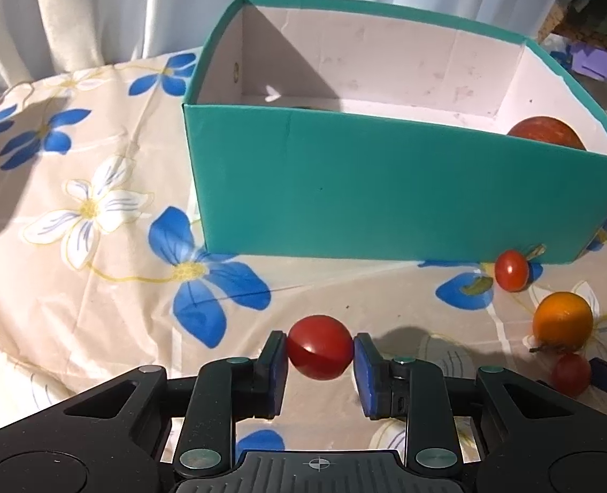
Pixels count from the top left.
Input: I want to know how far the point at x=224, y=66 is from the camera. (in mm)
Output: 278mm, roughly.
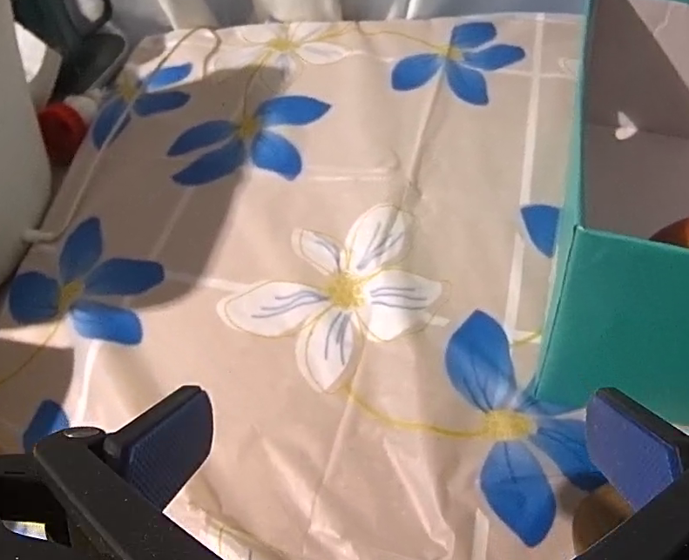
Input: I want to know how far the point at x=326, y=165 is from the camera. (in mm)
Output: 377mm, roughly.
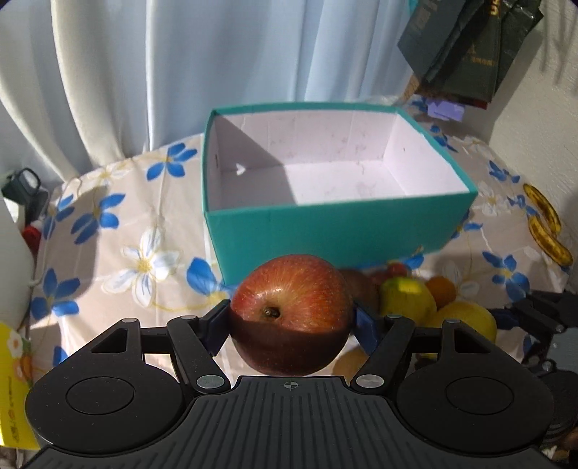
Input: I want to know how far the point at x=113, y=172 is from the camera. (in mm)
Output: 401mm, roughly.
